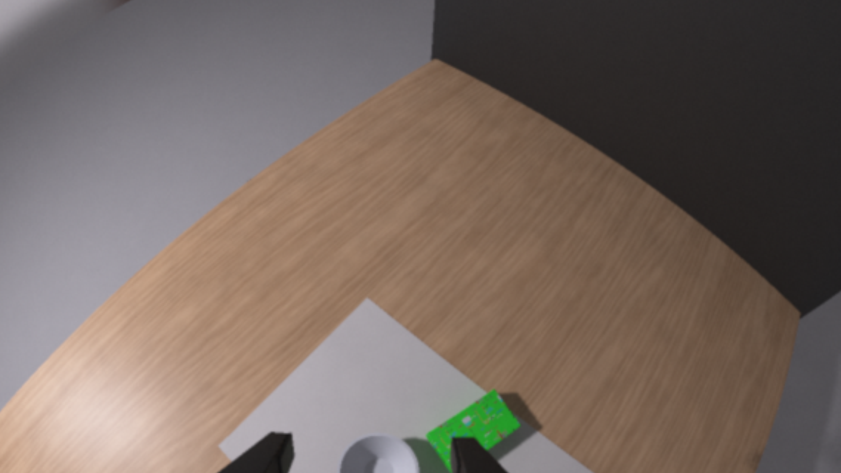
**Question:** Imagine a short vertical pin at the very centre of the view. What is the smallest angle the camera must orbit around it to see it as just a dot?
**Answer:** Approx. 34°

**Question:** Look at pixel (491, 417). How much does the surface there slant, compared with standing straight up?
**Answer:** Approx. 90°

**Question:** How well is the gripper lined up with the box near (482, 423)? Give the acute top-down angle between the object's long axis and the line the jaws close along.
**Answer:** Approx. 32°

